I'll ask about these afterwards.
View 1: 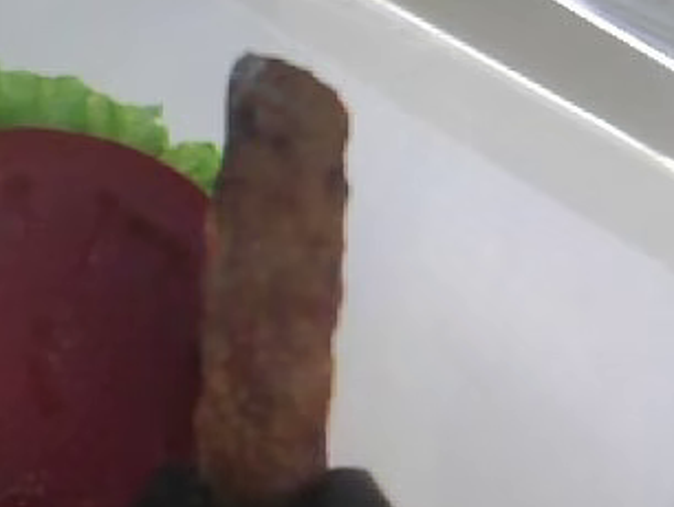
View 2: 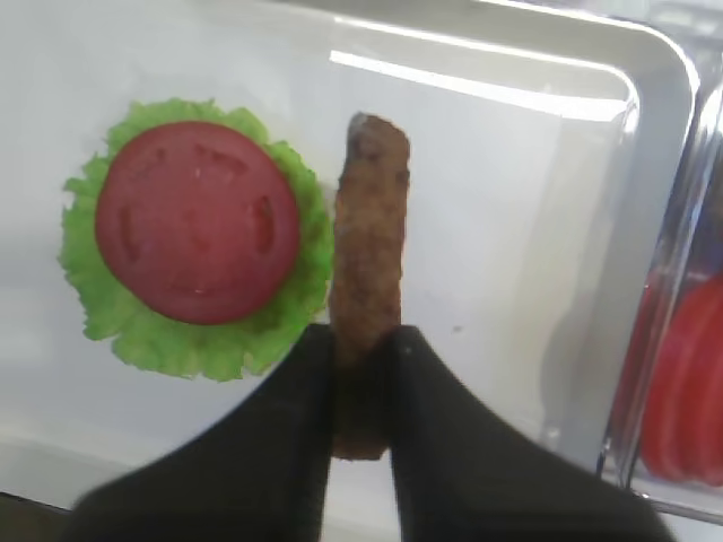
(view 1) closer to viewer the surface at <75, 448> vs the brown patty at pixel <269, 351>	the brown patty at pixel <269, 351>
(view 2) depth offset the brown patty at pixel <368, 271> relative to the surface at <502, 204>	-13.4 cm
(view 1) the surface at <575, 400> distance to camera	24.7 cm
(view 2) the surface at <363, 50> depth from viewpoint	24.4 cm
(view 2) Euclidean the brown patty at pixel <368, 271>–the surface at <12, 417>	25.5 cm
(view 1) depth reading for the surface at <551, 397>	24.6 cm
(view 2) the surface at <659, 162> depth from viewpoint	22.7 cm
